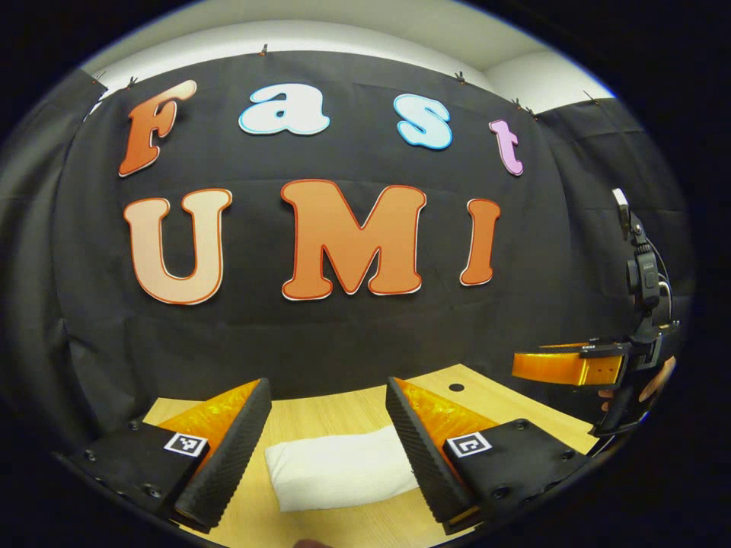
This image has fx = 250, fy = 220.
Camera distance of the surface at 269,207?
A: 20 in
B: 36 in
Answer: A
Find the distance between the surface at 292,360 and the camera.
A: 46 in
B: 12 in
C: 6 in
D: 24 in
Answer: D
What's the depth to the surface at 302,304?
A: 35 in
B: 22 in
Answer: B
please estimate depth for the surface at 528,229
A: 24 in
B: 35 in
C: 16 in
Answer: B
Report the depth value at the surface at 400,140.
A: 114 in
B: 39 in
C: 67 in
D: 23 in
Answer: D
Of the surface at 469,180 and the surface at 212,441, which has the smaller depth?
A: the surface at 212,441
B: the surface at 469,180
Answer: A
